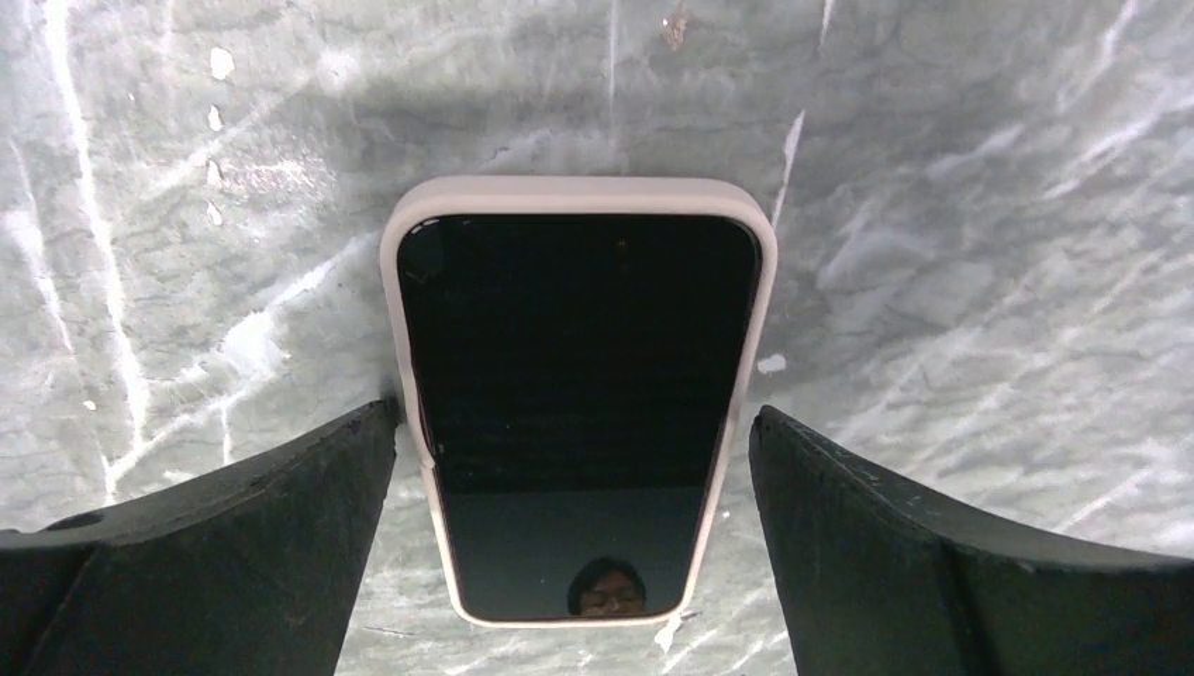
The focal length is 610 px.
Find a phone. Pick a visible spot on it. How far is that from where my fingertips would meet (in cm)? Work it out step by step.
Where the fingertips would meet: pixel (570, 413), depth ≈ 14.9 cm
Phone: pixel (577, 288), depth ≈ 11.9 cm
Ahead = object depth - fingertip depth = 11.9 - 14.9 = -3.0 cm
Right of the fingertips ≈ 0.3 cm
Down from the fingertips ≈ -2.8 cm
Distance = √(ahead² + right² + down²) = √((-3.0)² + 0.3² + (-2.8)²) = 4.1 cm
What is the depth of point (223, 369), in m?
0.139
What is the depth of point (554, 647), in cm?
23.5
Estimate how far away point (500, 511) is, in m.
0.161
